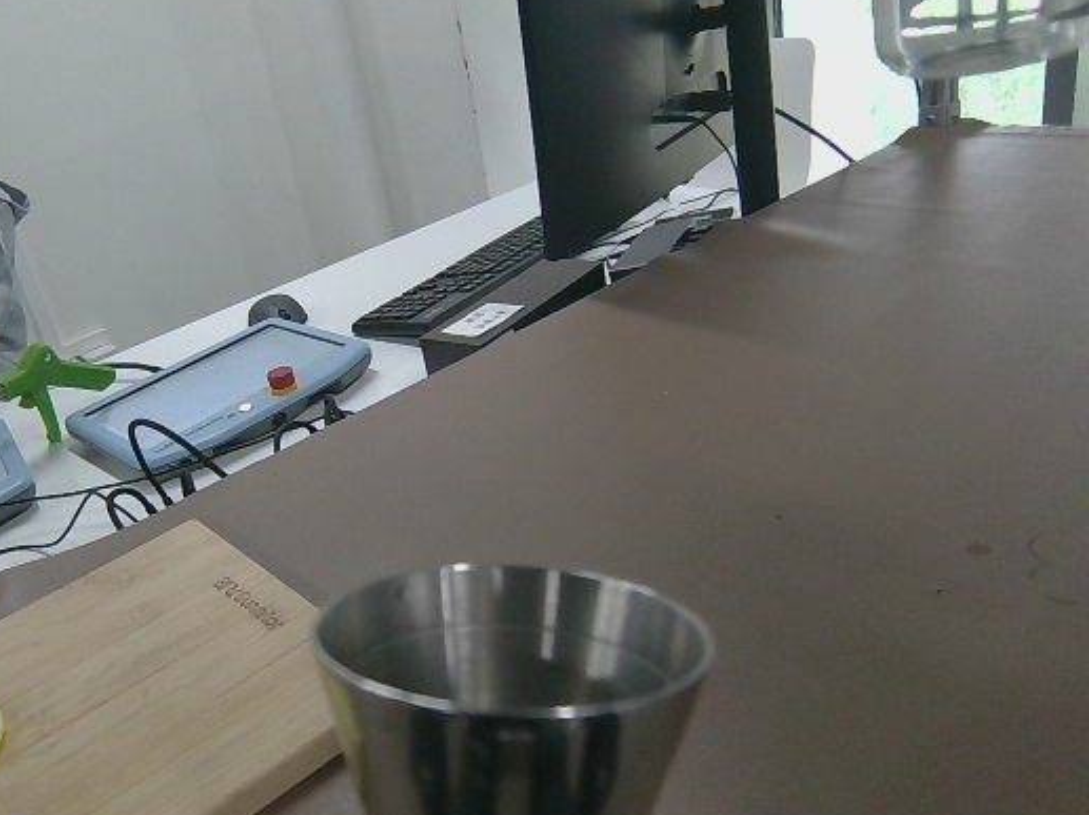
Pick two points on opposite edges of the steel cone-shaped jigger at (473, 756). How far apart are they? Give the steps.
Real size: about 3.7 cm
Endpoints: (346, 756), (670, 756)
Apparent size = 670 - 346 = 324 px
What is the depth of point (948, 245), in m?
0.83
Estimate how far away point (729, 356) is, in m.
0.72
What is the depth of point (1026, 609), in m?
0.44
